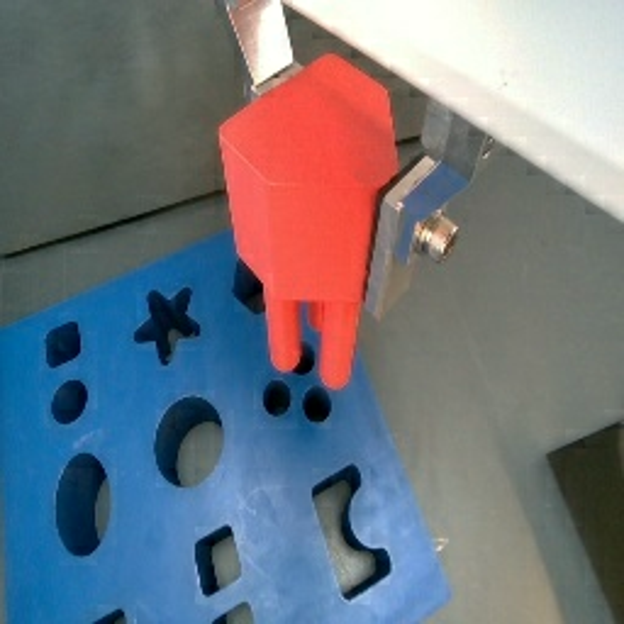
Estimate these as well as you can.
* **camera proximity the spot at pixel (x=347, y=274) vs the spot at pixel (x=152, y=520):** the spot at pixel (x=347, y=274)
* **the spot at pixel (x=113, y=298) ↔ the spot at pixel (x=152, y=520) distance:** 121 mm
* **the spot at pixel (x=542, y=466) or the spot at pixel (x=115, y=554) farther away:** the spot at pixel (x=542, y=466)
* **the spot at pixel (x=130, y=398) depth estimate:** 248 mm
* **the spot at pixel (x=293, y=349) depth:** 181 mm
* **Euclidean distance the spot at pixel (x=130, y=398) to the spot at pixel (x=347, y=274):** 176 mm
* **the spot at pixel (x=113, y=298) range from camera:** 273 mm
